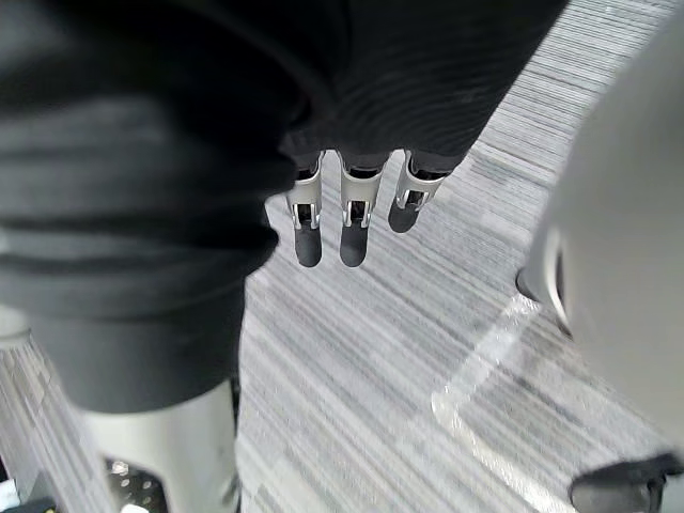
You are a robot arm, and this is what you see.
[INFO] camera range to pixel <164, 125>: 4.1 cm
[INFO] depth at pixel <319, 467>: 60.5 cm
[INFO] pixel <34, 455> z distance from camera: 121.5 cm
[INFO] real distance pixel <34, 455> to pixel <589, 444>: 176.9 cm
[INFO] viewer distance to pixel <589, 444>: 41.9 cm
[INFO] est. distance pixel <164, 125> to pixel <373, 436>: 61.1 cm
[INFO] pixel <532, 388> distance to camera: 45.8 cm
[INFO] pixel <390, 271> distance from lens: 57.5 cm
